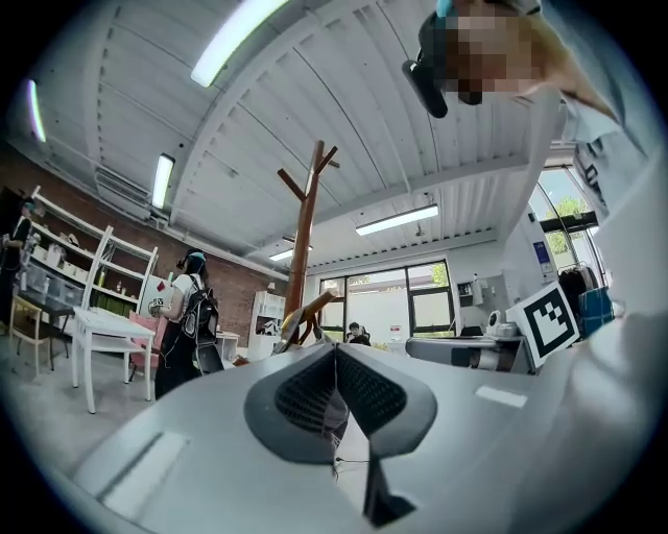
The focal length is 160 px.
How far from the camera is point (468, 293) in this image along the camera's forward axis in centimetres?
226.9

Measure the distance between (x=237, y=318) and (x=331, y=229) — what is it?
10.345 ft

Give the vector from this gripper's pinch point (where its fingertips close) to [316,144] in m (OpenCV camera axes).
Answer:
(-0.070, -0.478, 0.353)

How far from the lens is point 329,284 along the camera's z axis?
14.345 feet

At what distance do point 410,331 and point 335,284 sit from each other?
2212 mm

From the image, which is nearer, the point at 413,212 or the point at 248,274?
the point at 413,212

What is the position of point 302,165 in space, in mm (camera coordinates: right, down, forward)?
(-389, -1217, 1676)

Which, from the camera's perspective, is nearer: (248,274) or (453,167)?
(453,167)

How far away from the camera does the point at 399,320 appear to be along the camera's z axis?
318.4cm

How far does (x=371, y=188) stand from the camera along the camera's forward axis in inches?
77.84

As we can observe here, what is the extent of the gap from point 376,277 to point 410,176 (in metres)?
2.469

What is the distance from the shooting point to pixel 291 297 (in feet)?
0.867

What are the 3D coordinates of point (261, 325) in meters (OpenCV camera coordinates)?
(-1.941, 1.575, 3.818)

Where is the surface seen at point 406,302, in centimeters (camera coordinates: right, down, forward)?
(157.0, 79.5, 322.8)

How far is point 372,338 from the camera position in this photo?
334.7 centimetres

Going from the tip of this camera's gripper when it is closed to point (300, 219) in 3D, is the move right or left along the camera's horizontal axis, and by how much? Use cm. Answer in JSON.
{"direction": "left", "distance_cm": 8.3}

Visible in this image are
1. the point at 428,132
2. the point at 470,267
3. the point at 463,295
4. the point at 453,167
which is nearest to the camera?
the point at 428,132

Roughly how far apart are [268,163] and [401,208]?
1.964 meters

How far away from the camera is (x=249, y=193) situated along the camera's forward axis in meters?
2.061

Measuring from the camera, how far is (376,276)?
3.759 m

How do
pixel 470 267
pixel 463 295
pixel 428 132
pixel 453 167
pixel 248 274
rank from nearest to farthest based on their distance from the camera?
1. pixel 428 132
2. pixel 453 167
3. pixel 463 295
4. pixel 470 267
5. pixel 248 274

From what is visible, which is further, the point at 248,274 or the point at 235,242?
the point at 248,274

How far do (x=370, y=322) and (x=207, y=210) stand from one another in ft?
13.370

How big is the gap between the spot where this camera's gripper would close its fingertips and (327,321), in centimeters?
417.4

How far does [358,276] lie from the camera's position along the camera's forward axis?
399.7cm

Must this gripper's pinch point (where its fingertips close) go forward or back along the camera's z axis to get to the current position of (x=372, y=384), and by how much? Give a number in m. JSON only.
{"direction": "back", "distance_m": 0.043}

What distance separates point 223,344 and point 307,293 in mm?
2439
